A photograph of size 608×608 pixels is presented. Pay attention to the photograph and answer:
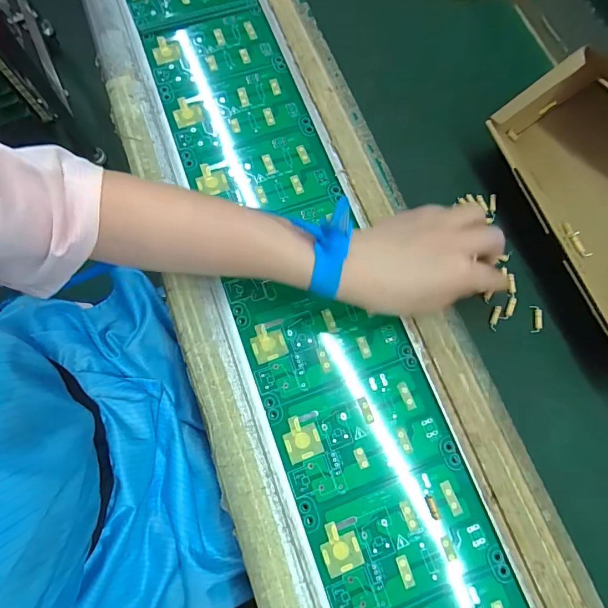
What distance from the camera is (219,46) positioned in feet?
1.420

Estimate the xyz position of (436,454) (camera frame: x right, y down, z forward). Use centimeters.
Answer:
(10.8, 12.3, 31.8)

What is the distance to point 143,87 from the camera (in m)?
0.402

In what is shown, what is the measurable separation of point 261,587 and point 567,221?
404 millimetres

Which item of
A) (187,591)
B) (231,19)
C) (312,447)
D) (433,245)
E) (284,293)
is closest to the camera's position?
(433,245)

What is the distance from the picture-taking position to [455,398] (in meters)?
0.323

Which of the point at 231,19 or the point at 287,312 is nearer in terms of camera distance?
the point at 287,312

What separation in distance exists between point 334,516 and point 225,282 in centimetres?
21.5

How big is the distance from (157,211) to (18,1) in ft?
4.828

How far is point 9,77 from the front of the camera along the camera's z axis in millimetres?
864

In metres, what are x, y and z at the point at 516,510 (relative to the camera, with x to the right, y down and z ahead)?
(0.164, 0.159, 0.300)

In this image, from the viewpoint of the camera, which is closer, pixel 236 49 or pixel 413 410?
pixel 413 410

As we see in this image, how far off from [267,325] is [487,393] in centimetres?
19.3

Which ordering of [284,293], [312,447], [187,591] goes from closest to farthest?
1. [312,447]
2. [284,293]
3. [187,591]

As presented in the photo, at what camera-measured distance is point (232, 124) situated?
40.2cm

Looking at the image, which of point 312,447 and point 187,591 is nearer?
point 312,447

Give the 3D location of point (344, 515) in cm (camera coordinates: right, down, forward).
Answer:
(3.2, 16.5, 30.5)

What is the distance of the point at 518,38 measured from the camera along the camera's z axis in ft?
1.464

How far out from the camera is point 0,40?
34.08 inches

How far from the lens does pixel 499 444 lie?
31.0 cm

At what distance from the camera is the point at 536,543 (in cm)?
29.3

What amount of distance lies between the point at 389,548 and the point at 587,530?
0.506 ft

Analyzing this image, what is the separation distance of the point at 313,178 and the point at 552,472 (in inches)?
12.91
